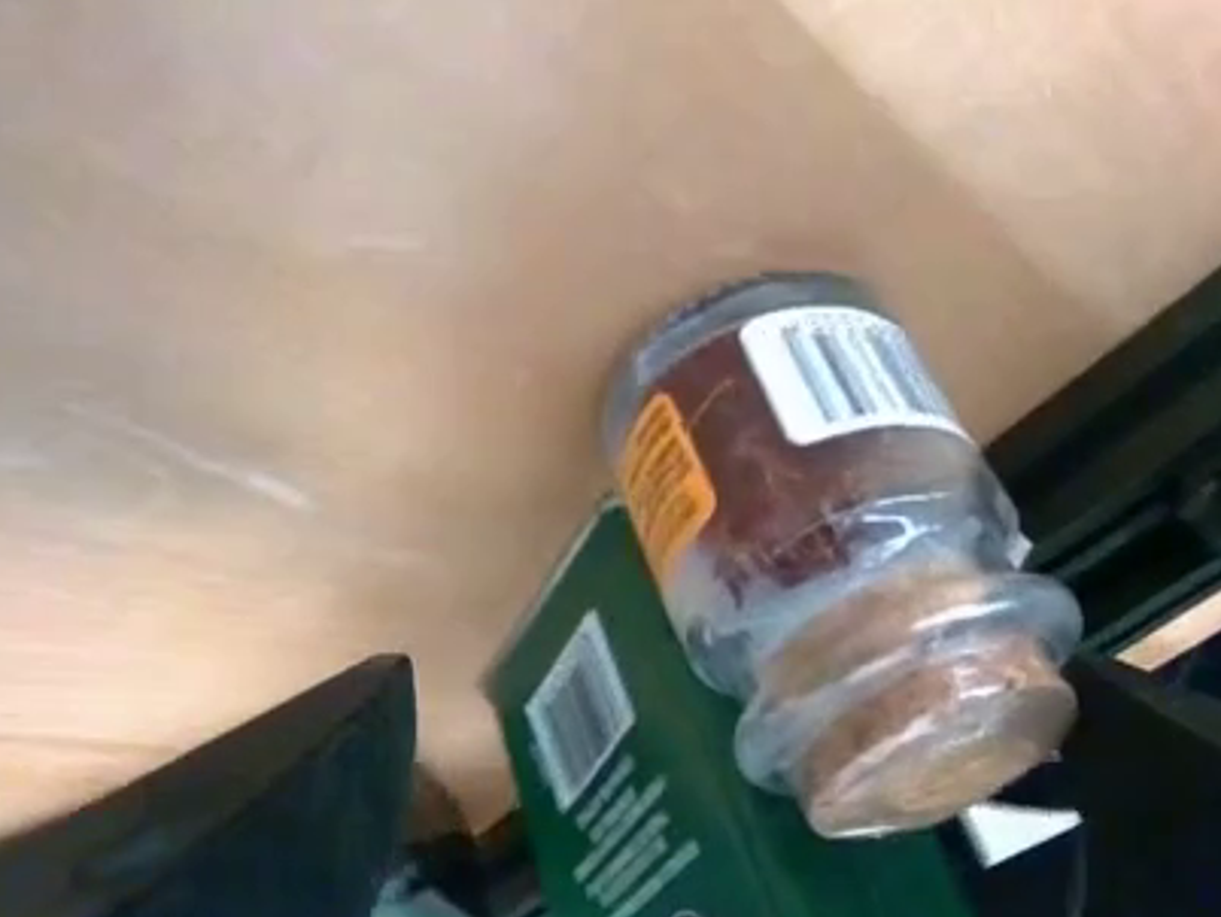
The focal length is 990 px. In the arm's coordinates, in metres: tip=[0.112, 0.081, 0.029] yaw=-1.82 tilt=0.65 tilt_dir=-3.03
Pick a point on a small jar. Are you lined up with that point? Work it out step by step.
Small jar: at (821, 511)
Where the gripper would land if lowered vertically: (753, 699)
Error right in the picture ~ 0.009 m
Error up in the picture ~ 0.018 m
Picture right, in the arm's axes = (cos(yaw), sin(yaw)) = (cos(-1.82), sin(-1.82)) = (-0.247, -0.969)
Picture up, in the arm's axes = (-sin(yaw), cos(yaw)) = (0.969, -0.247)
Move = error right * picture right + error up * picture up = 0.009 * (-0.247, -0.969) + 0.018 * (0.969, -0.247) = (0.015, -0.013) m
Goal = tip + move = (0.112, 0.081) + (0.015, -0.013) = (0.127, 0.068) m
Distance to move = sqrt(0.015**2 + (-0.013)**2) = 0.01985 m
Lined up (within 0.02 m)? 0.01985 < 0.02, so yes
